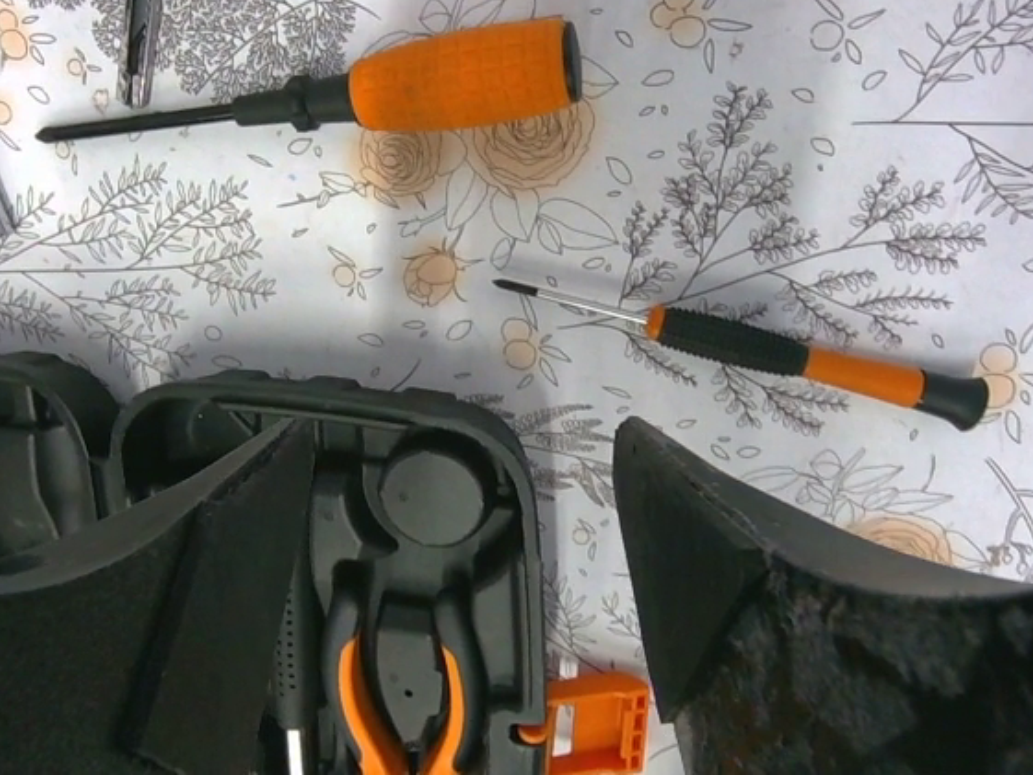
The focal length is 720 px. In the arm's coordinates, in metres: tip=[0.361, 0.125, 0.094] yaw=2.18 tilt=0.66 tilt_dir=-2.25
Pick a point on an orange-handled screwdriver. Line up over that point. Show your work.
Orange-handled screwdriver: pixel (737, 343)
Going straight down, the gripper lands at: (520, 334)
Offset right in the picture ≈ 0.065 m
Offset up in the picture ≈ 0.004 m
Picture right, in the arm's axes = (cos(yaw), sin(yaw)) = (cos(2.18), sin(2.18)) = (-0.572, 0.820)
Picture up, in the arm's axes = (-sin(yaw), cos(yaw)) = (-0.820, -0.572)
Move = offset right × picture right + offset up × picture up = 0.065 × (-0.572, 0.820) + 0.004 × (-0.820, -0.572) = (-0.040, 0.051) m
Goal = tip + move = (0.361, 0.125) + (-0.040, 0.051) = (0.321, 0.176) m
Distance to move = √((-0.040)² + 0.051²) = 0.065 m
Lined up before the move (within 0.02 m)? 0.065 ≥ 0.02, so no
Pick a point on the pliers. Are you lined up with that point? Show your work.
Pliers: pixel (380, 737)
Going straight down, the gripper lands at: (520, 334)
Offset right in the picture ≈ -0.044 m
Offset up in the picture ≈ -0.144 m
Picture right, in the arm's axes = (cos(yaw), sin(yaw)) = (cos(2.18), sin(2.18)) = (-0.572, 0.820)
Picture up, in the arm's axes = (-sin(yaw), cos(yaw)) = (-0.820, -0.572)
Move = offset right × picture right + offset up × picture up = -0.044 × (-0.572, 0.820) + (-0.144) × (-0.820, -0.572) = (0.143, 0.046) m
Goal = tip + move = (0.361, 0.125) + (0.143, 0.046) = (0.504, 0.171) m
Distance to move = √(0.143² + 0.046²) = 0.150 m
Lined up (within 0.02 m)? 0.150 ≥ 0.02, so no
